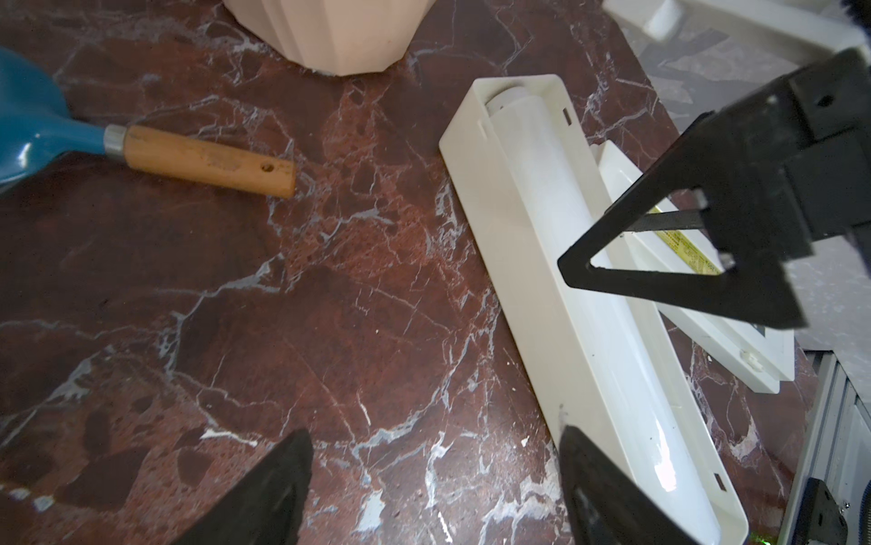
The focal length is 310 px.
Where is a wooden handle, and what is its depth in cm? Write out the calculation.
Pixel: (159, 152)
Endpoints: (204, 182), (213, 143)
Apparent size = √((213 − 204)² + (182 − 143)²) = 40 px
True size ≈ 2.1 cm
Distance from the camera = focal length × true size ÷ apparent size = 310 × 2.1 ÷ 40 = 16.3 cm
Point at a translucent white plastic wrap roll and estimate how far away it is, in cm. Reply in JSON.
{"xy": [639, 411], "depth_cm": 20.3}
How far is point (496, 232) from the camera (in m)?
0.227
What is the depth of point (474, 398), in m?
0.225
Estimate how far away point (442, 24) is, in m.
0.294
